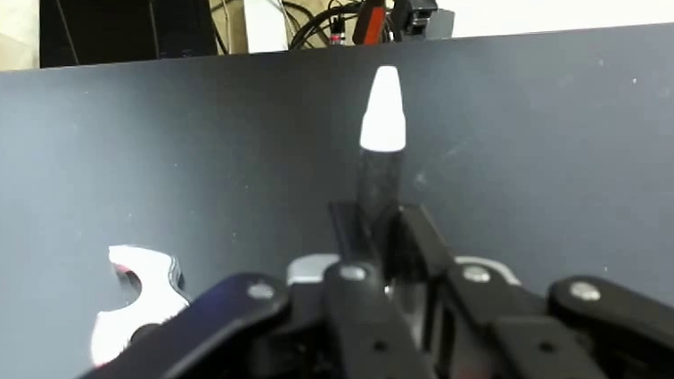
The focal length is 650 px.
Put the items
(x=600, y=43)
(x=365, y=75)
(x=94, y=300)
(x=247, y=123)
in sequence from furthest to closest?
(x=600, y=43) → (x=365, y=75) → (x=247, y=123) → (x=94, y=300)

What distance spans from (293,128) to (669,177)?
0.854 feet

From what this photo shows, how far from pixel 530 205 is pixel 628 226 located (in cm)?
6.4

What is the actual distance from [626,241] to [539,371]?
38.7cm

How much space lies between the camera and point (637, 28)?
54.8 cm

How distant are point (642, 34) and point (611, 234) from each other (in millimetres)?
190

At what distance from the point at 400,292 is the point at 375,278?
0.033 metres

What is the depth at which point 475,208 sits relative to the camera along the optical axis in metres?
0.446

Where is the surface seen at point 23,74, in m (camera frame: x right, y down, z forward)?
(-0.225, -0.083, 0.447)

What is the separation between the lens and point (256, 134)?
0.450 metres

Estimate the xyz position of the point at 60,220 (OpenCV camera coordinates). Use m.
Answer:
(-0.175, 0.020, 0.398)

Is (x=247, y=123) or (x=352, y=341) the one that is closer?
(x=352, y=341)

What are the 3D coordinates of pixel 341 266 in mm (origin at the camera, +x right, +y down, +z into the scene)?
(1, 15, 132)

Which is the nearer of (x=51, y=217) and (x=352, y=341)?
(x=352, y=341)

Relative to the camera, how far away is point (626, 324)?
11.7 cm

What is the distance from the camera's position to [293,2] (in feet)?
5.065

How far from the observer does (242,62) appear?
47.9 cm

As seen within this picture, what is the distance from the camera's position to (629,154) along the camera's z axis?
0.485m

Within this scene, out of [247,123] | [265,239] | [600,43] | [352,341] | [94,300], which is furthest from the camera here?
[600,43]

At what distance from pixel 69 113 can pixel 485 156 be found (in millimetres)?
290

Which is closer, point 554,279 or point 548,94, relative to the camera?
point 554,279

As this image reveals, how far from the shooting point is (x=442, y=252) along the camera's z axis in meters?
0.144

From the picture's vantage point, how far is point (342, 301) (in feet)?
0.391
